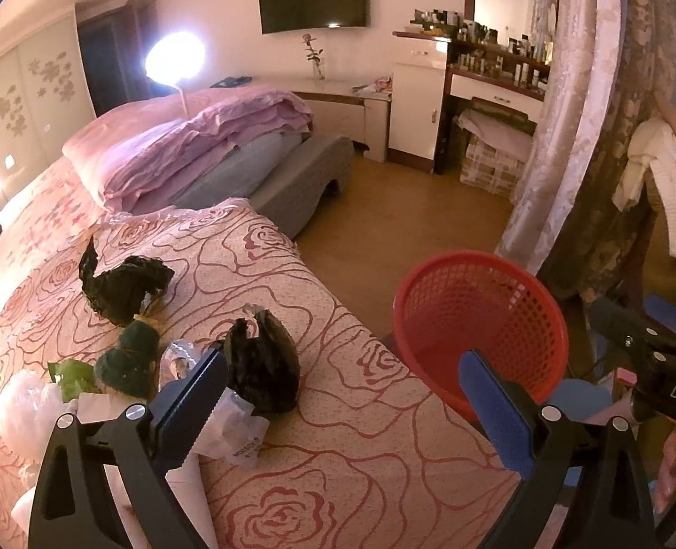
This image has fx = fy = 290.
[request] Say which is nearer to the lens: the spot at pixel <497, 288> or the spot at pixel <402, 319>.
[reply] The spot at pixel <402, 319>.
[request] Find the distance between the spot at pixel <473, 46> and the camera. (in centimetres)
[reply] 108.2 centimetres.
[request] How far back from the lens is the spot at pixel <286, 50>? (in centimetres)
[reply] 178.2 centimetres.
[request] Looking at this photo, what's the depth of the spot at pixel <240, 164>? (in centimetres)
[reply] 87.3 centimetres.
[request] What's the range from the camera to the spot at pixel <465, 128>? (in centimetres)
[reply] 130.8 centimetres.
